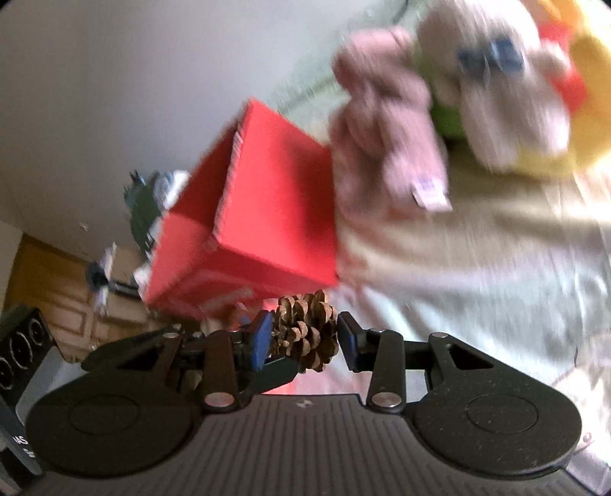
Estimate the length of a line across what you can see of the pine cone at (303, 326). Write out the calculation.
Real size ≈ 3.8 cm
Opposite edges: (302, 295), (305, 370)
Apparent size = √((305 − 302)² + (370 − 295)²) = 75 px
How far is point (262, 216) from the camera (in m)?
0.243
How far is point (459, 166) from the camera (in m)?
0.207
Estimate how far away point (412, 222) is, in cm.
23.2
